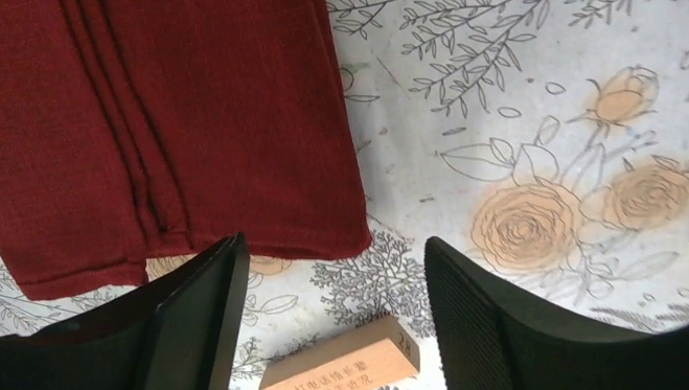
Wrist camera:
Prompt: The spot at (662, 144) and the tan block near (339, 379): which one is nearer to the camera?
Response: The spot at (662, 144)

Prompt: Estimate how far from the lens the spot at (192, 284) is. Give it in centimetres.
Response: 10 cm

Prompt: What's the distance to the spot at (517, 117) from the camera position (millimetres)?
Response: 151 mm

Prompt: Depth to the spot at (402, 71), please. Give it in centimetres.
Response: 15 cm

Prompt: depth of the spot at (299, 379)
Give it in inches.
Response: 8 in

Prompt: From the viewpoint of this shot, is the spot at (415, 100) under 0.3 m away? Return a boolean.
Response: True

